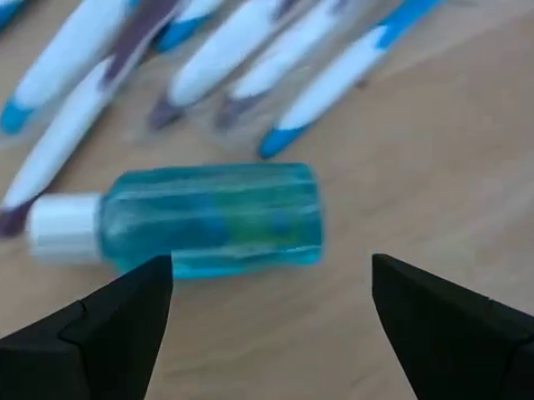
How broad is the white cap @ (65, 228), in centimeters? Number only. 2.2
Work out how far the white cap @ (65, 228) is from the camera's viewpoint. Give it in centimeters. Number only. 10.8
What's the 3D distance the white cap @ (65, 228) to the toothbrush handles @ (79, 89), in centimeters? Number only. 5.1
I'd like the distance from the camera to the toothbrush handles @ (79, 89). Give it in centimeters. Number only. 12.6
